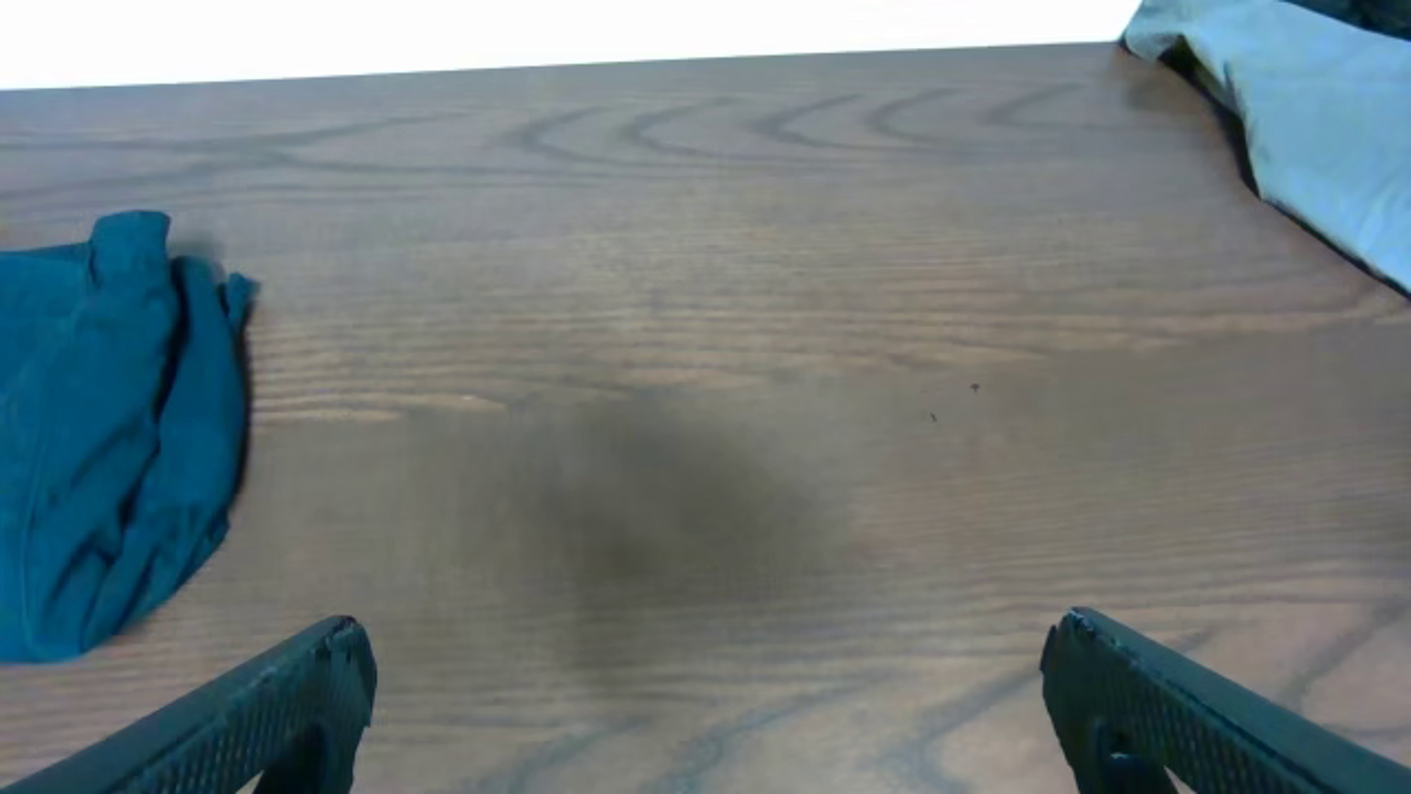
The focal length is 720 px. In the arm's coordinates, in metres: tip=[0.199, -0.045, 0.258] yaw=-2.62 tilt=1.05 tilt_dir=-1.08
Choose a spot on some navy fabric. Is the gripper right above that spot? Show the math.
Navy fabric: pixel (120, 316)
Spot straight below the gripper: below the image
Gap right in the image ≈ -0.315 m
Gap up in the image ≈ 0.228 m
Image right, in the arm's axes = (cos(yaw), sin(yaw)) = (cos(-2.62), sin(-2.62)) = (-0.867, -0.498)
Image up, in the arm's axes = (-sin(yaw), cos(yaw)) = (0.498, -0.867)
Move = gap right × image right + gap up × image up = -0.315 × (-0.867, -0.498) + 0.228 × (0.498, -0.867) = (0.387, -0.041) m
New position = tip + move = (0.199, -0.045) + (0.387, -0.041) = (0.586, -0.086) m
Distance to move = √(0.387² + (-0.041)²) = 0.389 m
Lined up (within 0.02 m)? 0.389 ≥ 0.02, so no
